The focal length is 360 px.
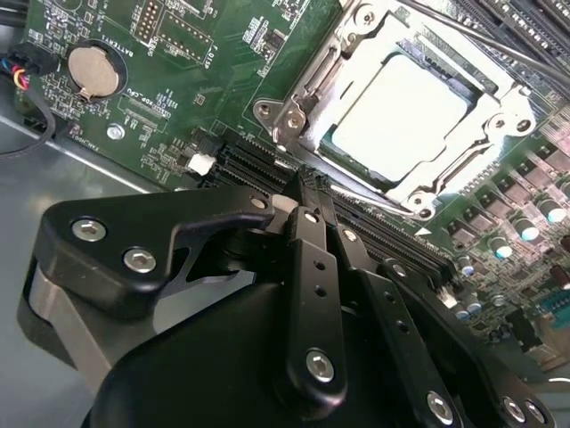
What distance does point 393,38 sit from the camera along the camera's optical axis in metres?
0.126

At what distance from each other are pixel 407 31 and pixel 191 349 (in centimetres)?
12.4

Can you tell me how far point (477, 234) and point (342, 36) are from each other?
0.121 metres

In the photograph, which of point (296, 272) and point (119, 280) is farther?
point (296, 272)

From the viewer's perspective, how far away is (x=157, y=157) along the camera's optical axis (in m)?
0.168

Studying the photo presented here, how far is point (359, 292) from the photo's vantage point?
9.6cm

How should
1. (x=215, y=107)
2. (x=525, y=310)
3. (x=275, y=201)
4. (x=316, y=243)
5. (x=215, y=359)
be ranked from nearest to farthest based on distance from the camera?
(x=215, y=359) → (x=316, y=243) → (x=275, y=201) → (x=215, y=107) → (x=525, y=310)

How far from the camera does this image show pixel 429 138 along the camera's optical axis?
146mm

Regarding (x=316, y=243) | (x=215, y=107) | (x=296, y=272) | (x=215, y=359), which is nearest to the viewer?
(x=215, y=359)

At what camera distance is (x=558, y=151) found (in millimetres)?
146

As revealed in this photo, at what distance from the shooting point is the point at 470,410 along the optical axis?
8.1 cm

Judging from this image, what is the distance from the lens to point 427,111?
13.9 centimetres

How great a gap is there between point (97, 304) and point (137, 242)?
1.4 cm

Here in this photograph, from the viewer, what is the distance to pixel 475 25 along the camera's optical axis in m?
0.126

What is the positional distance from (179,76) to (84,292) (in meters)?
0.106

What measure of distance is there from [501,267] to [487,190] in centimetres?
5.6

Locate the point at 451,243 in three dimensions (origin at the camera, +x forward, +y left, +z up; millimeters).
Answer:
(187, -90, -17)

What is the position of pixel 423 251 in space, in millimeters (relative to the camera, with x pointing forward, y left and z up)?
(188, -75, -21)

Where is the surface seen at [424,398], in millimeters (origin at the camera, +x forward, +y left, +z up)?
(65, -26, -34)

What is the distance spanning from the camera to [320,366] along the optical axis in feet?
0.207

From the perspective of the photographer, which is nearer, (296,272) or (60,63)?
(296,272)

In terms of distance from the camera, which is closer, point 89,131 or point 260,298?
point 260,298

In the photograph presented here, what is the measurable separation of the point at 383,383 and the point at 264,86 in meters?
0.117
